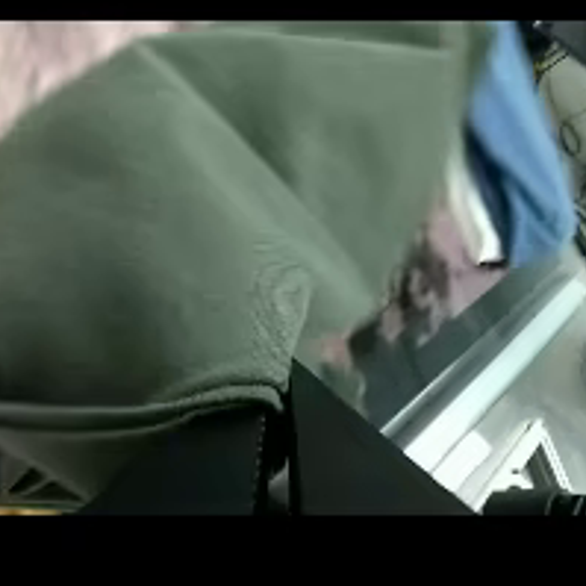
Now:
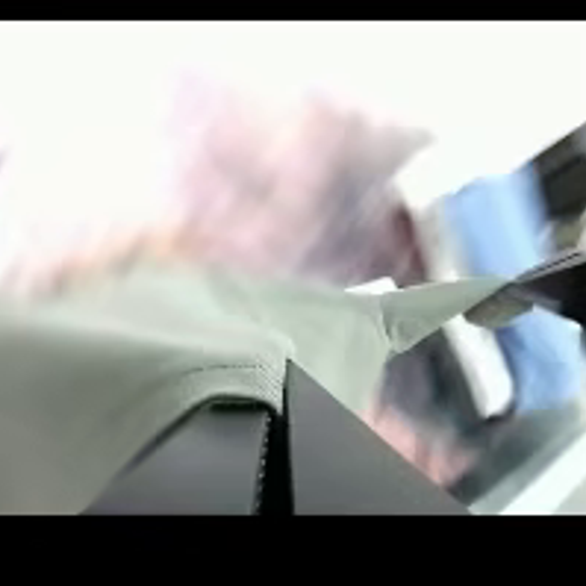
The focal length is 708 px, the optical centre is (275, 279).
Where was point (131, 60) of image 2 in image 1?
out of view
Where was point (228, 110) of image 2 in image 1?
out of view
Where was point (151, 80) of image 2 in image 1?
out of view
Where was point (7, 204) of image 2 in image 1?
out of view
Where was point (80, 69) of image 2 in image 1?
out of view
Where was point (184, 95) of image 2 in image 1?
out of view
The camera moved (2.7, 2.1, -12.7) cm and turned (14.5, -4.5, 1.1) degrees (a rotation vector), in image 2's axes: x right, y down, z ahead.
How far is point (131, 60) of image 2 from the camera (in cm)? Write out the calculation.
Match in image 1: out of view, so can't triangulate
Depth ≈ 82.3 cm
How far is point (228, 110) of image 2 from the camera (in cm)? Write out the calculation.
Match in image 1: out of view, so can't triangulate
Depth ≈ 88.8 cm
